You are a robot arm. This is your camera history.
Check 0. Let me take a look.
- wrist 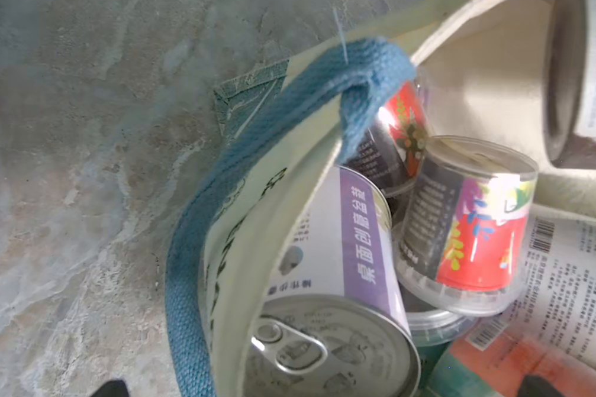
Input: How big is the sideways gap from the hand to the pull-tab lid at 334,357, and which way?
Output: 0.4 cm to the right
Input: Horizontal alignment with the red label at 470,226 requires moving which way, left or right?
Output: right
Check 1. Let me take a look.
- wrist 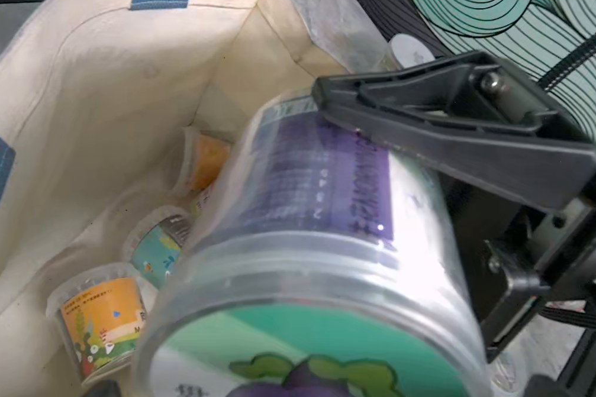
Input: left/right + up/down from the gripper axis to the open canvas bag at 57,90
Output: 14.9 cm to the left, then 2.1 cm up
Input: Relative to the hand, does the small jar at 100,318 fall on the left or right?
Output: left
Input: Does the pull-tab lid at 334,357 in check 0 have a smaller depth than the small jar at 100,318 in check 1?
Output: yes
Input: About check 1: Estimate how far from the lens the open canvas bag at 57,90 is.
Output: 22.5 cm
